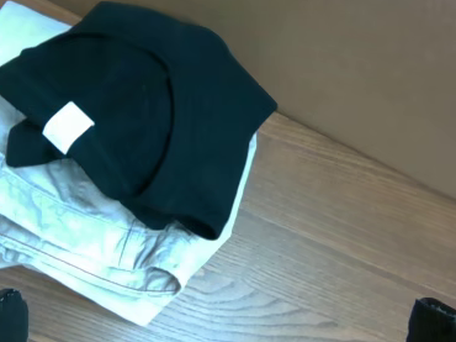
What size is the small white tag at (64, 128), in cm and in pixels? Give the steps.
True size ≈ 3.3 cm
Edges: (52, 141), (82, 111)
Size in the image = √((82 − 52)² + (141 − 111)²) = 42 px
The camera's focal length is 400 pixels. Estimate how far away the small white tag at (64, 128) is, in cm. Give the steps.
Depth = focal length × true size / size in the image = 400 × 3.3 / 42 = 31.4 cm
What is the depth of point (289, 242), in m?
0.525
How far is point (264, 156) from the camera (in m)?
0.560
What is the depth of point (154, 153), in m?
0.333
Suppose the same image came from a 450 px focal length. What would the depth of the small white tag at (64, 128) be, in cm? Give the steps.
Depth = focal length × true size / size in the image = 450 × 3.3 / 42 = 35.4 cm
